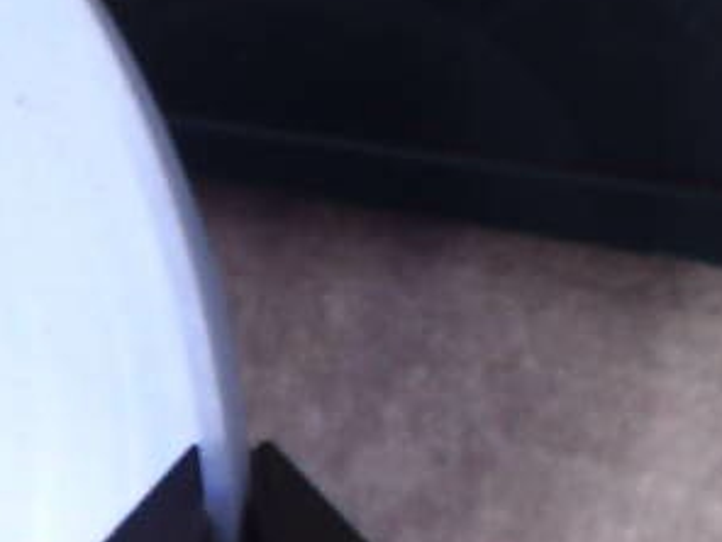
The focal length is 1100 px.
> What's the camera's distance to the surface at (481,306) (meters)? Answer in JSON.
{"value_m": 0.189}
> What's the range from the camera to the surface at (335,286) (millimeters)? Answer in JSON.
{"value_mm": 199}
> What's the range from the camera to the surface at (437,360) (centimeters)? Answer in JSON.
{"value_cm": 19.2}
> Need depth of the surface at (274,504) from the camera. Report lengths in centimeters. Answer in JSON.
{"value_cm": 10.4}
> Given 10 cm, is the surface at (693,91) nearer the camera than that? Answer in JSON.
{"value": false}
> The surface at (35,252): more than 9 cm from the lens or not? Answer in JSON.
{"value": true}
